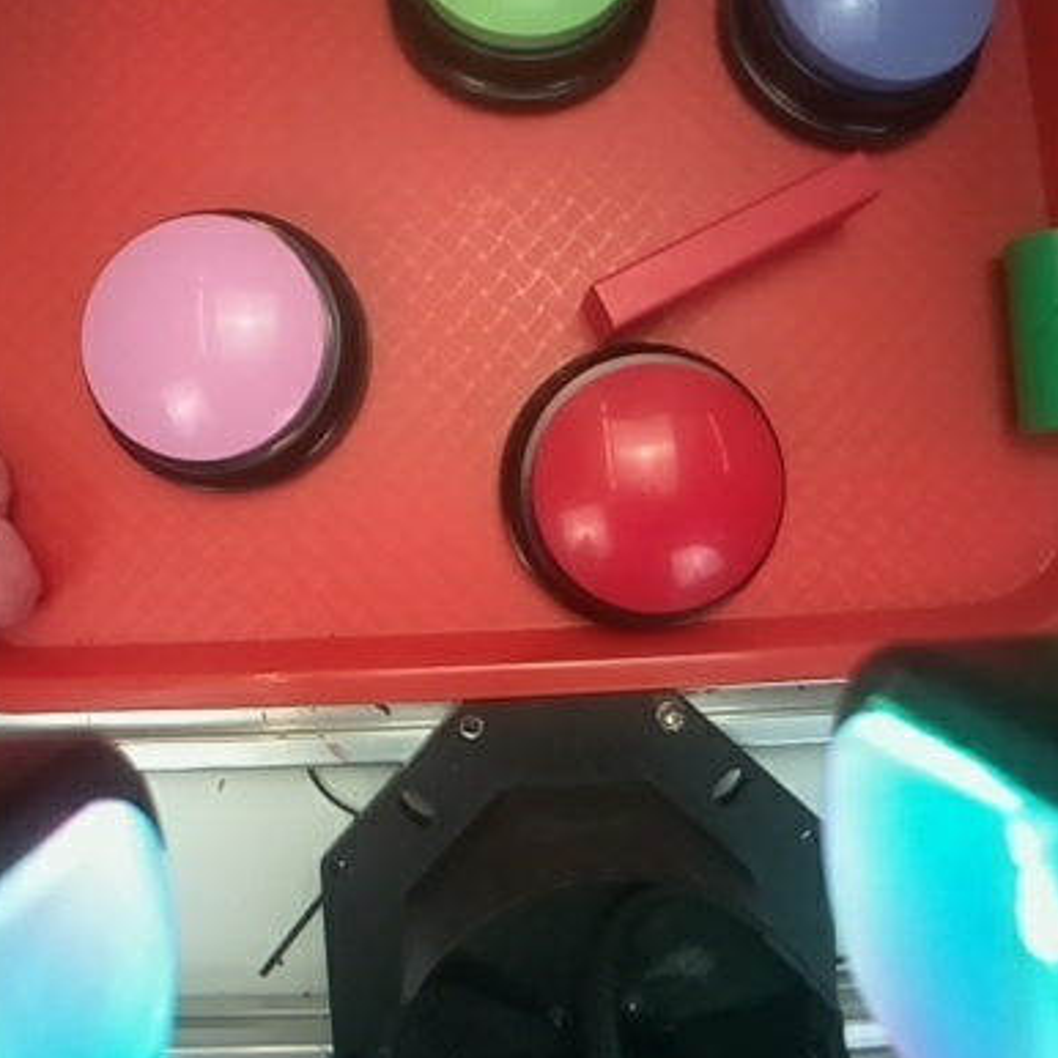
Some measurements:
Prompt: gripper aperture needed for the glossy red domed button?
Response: roughly 8.2 cm

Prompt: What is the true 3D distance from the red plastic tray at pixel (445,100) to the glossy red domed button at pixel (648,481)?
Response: roughly 14.4 cm

